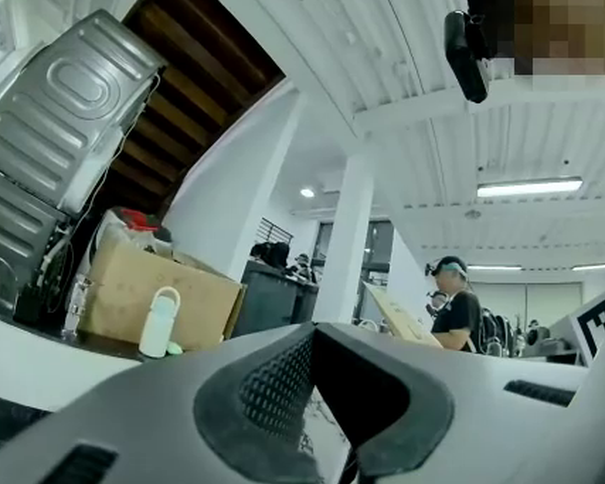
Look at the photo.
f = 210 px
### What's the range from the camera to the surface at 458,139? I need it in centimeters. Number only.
172.6

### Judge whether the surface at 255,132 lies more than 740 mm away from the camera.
Yes.

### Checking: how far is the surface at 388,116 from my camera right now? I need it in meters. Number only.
1.639

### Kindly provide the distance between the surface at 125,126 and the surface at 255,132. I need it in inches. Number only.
41.1

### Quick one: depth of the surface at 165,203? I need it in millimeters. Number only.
2328

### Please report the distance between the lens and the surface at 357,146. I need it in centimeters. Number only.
193.3

